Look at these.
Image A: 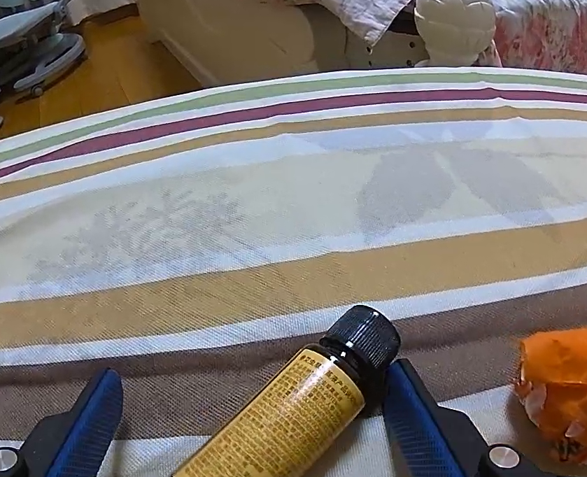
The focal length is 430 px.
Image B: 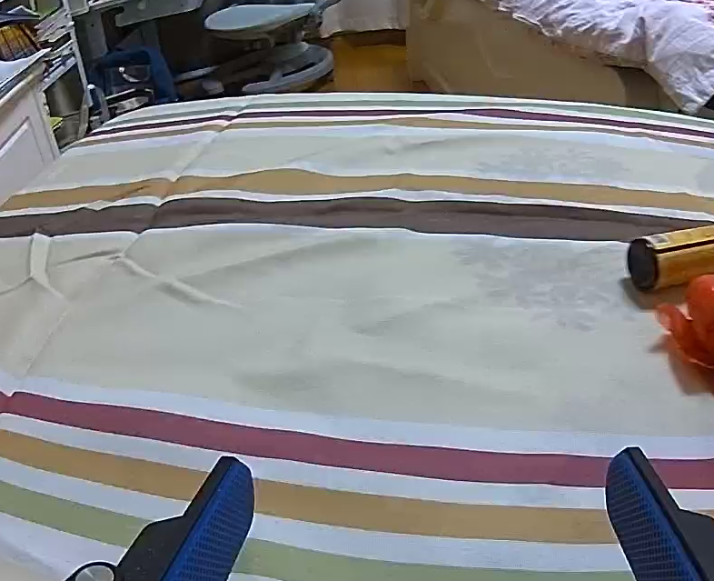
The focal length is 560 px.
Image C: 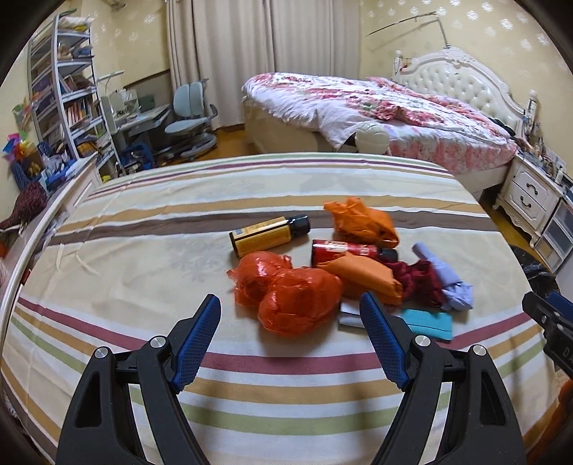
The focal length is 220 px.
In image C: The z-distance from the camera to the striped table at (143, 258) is 20 centimetres.
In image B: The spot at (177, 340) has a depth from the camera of 23 centimetres.
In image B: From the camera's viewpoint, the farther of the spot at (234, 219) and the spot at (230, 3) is the spot at (230, 3).
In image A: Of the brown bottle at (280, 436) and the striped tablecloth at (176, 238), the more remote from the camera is the striped tablecloth.
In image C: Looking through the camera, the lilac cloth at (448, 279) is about 14 centimetres away.
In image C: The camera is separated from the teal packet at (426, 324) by 13 centimetres.
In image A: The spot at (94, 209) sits 18 centimetres from the camera.
